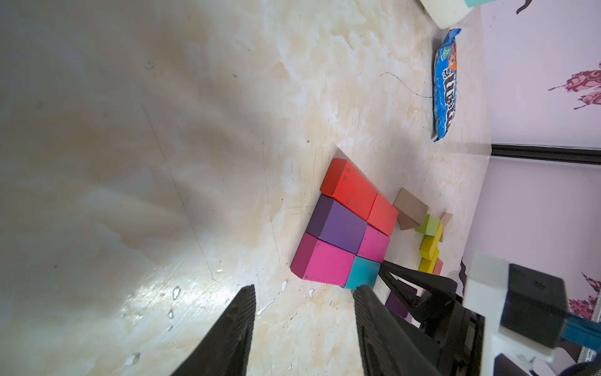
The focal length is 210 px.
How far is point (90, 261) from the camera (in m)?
0.084
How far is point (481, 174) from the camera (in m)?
0.654
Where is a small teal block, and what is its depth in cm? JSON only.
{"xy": [364, 270], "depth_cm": 20.8}
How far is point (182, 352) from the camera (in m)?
0.114
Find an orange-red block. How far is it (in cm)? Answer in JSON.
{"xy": [345, 185], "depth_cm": 16.4}
